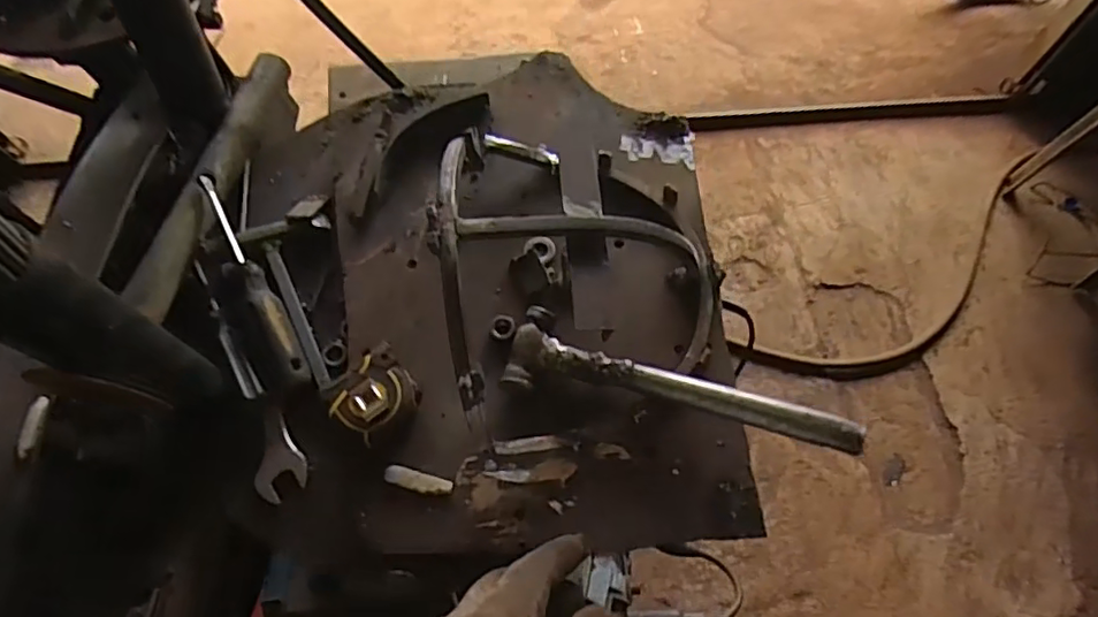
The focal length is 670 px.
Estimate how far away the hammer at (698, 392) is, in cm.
46.0
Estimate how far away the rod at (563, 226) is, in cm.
46.5
